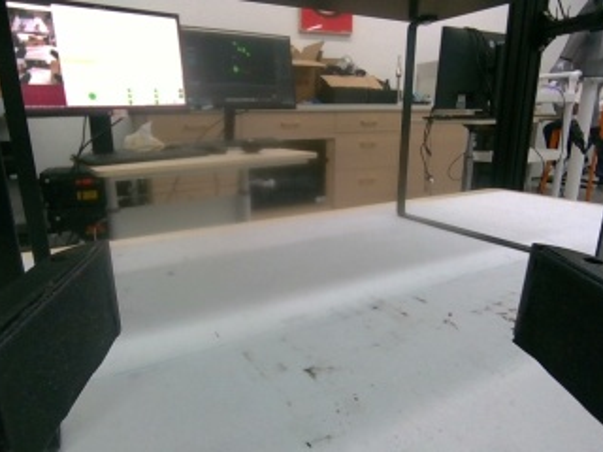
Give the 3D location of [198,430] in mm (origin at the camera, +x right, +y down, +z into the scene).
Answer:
(-39, 77, 150)

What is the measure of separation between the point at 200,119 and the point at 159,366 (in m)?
1.728

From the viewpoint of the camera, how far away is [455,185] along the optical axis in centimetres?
220.1

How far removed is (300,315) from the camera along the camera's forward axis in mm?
239

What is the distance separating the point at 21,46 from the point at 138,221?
0.675 metres

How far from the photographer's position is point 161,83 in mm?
1471

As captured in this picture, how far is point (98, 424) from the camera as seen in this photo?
0.150 meters

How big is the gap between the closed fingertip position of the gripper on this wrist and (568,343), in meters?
0.061

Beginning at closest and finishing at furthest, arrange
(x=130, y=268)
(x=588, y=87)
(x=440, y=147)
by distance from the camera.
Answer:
(x=130, y=268) → (x=440, y=147) → (x=588, y=87)

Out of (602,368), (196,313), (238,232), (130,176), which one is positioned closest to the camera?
(602,368)

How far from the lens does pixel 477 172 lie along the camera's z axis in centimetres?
209.8

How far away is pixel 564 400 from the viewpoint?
17.3 cm

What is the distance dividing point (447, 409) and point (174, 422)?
0.352ft

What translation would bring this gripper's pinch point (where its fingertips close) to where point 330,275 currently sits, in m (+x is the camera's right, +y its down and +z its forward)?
(0.018, 0.030, 0.187)

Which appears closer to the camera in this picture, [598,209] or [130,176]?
[598,209]

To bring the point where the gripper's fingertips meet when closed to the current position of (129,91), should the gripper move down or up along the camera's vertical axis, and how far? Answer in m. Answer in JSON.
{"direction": "up", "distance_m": 0.487}

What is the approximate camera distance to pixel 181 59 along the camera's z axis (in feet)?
4.940

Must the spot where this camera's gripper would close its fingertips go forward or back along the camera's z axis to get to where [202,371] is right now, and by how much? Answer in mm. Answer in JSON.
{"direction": "forward", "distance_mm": 72}

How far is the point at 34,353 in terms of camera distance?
0.060m

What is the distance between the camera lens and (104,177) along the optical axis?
45.29 inches

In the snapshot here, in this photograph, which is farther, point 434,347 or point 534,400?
point 434,347

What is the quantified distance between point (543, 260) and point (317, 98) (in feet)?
7.962

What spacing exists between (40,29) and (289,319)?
1.443m

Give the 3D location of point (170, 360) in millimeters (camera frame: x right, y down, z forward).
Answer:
(-63, 65, 192)

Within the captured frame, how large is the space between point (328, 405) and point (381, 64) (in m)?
3.105

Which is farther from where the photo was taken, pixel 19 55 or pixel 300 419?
pixel 19 55

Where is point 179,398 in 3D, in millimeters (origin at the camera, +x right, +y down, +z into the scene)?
(-51, 72, 166)
